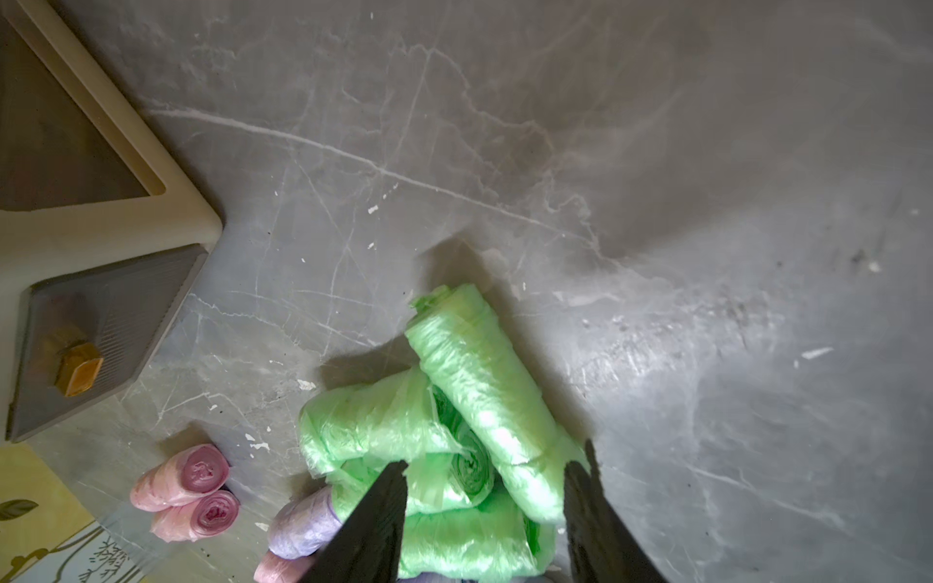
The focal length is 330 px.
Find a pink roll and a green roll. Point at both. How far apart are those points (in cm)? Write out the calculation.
Pink roll: pixel (192, 474), depth ≈ 28.0 cm
Green roll: pixel (471, 363), depth ≈ 13.5 cm
Gap across the image ≈ 26.9 cm
Depth gap = 28.0 − 13.5 = 14.5 cm
Total distance = √(gap across the image² + depth gap²) = √(26.9² + 14.5²) = 30.6 cm
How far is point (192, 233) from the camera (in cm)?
17.5
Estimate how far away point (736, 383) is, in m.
0.133
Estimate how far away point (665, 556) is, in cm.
17.6
